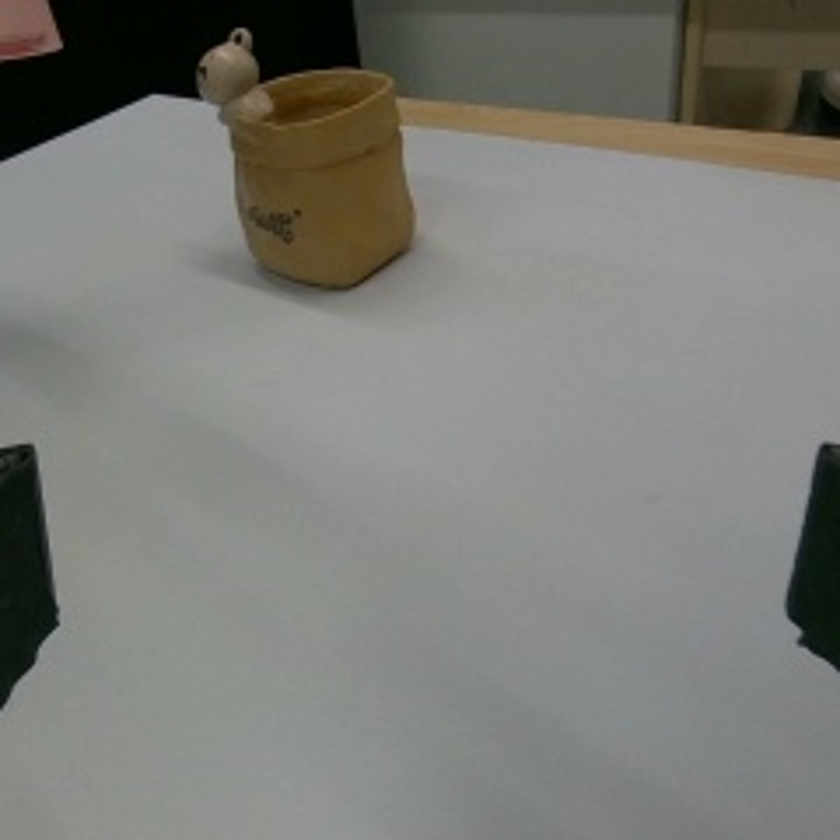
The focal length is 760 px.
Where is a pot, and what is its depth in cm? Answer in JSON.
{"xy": [316, 173], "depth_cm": 31.5}
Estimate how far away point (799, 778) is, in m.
0.15
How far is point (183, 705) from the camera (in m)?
0.20
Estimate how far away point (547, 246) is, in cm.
34.4
